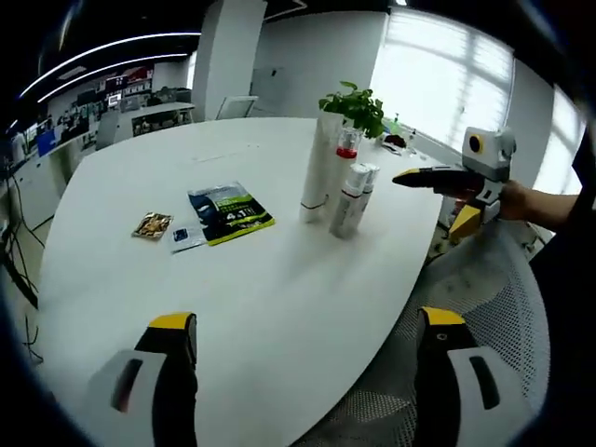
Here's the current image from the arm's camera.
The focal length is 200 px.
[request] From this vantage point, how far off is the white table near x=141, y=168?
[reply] The white table near x=141, y=168 sits about 41.2 cm away.
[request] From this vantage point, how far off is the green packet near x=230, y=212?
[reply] The green packet near x=230, y=212 sits about 32.5 cm away.
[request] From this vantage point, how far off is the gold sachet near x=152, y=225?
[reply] The gold sachet near x=152, y=225 sits about 26.3 cm away.
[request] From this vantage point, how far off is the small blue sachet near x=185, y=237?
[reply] The small blue sachet near x=185, y=237 sits about 26.3 cm away.
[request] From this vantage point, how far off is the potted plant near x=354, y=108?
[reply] The potted plant near x=354, y=108 sits about 84.8 cm away.
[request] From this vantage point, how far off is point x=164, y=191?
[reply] Point x=164, y=191 sits about 34.6 cm away.
